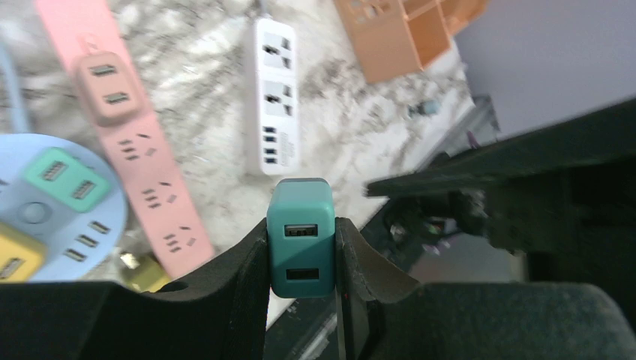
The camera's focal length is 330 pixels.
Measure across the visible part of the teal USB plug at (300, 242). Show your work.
Actual size ≈ 5.0 cm
Opposite edges: (300, 178), (300, 297)
Apparent size = 297 - 178 = 119 px
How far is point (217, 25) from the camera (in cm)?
32.4
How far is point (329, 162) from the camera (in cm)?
42.2
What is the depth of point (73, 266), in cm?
23.2
